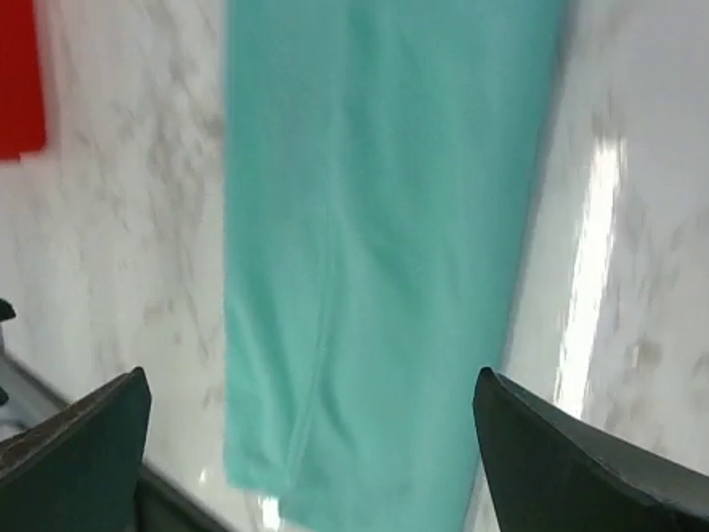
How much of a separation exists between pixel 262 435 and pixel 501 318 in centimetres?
21.2

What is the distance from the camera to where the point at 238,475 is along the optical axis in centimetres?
45.1

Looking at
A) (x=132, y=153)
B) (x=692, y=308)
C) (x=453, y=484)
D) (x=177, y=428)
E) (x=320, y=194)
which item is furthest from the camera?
(x=177, y=428)

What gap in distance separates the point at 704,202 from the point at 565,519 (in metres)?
0.16

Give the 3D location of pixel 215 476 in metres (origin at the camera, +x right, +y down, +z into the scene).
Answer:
(-0.108, 0.164, 0.475)

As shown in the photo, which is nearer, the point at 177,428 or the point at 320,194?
the point at 320,194

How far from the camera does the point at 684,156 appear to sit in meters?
0.22

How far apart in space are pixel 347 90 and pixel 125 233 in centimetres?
26.6

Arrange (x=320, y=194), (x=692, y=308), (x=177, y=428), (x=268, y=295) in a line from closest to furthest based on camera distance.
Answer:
(x=692, y=308) → (x=320, y=194) → (x=268, y=295) → (x=177, y=428)

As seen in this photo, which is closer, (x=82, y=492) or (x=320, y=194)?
(x=82, y=492)

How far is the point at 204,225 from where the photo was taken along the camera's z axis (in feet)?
1.37

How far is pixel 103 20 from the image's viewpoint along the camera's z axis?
458 mm

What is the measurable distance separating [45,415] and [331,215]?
54.2cm

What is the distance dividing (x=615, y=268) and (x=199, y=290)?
0.29 m

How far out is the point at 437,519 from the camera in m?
0.32

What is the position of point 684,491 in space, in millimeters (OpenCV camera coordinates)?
(41, 28, 79)

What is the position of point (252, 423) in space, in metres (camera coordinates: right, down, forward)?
(-0.071, 0.109, 0.426)

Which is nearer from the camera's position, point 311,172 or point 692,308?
point 692,308

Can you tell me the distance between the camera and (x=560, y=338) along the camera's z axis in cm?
25.9

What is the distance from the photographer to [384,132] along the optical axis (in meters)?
0.30

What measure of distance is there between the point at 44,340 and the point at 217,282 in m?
0.37

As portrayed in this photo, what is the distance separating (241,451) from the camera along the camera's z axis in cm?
44.3

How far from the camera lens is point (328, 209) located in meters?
0.34
